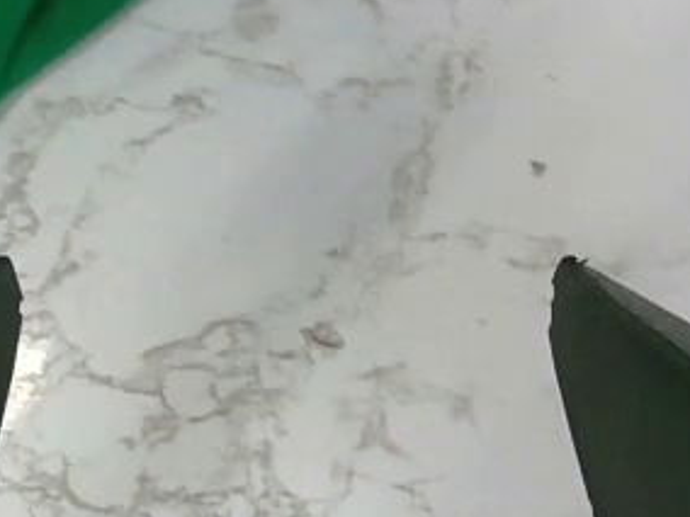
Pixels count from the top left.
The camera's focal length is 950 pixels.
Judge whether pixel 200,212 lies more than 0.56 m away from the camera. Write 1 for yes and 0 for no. 0
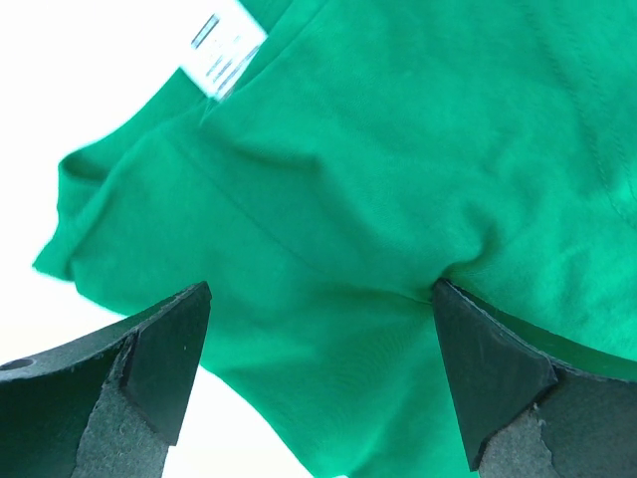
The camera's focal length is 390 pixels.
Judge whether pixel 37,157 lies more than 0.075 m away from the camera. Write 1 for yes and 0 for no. 1
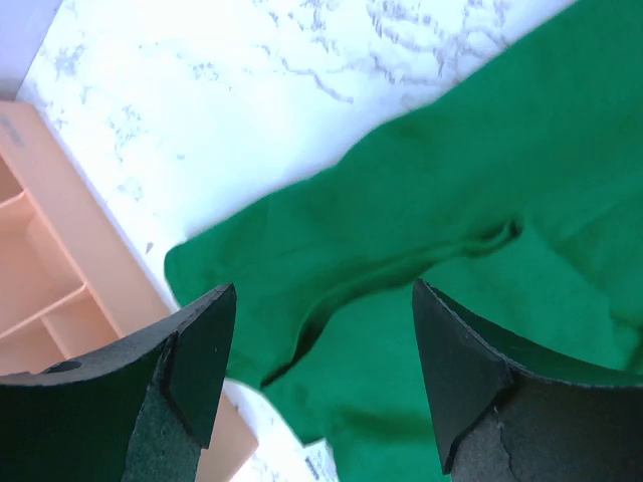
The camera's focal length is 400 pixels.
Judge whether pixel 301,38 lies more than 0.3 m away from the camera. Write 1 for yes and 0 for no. 0
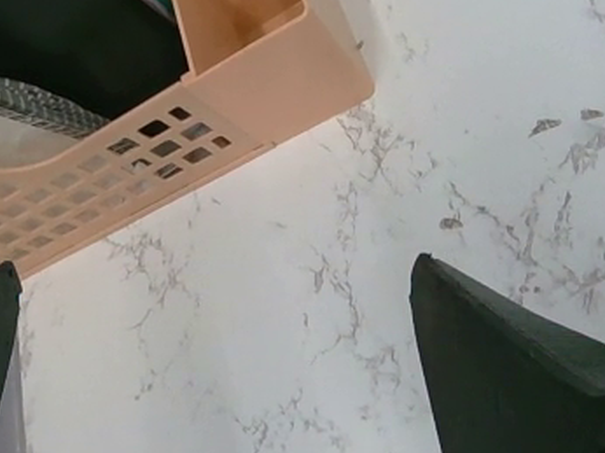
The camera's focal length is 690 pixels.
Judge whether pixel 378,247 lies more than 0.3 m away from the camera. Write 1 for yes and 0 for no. 1
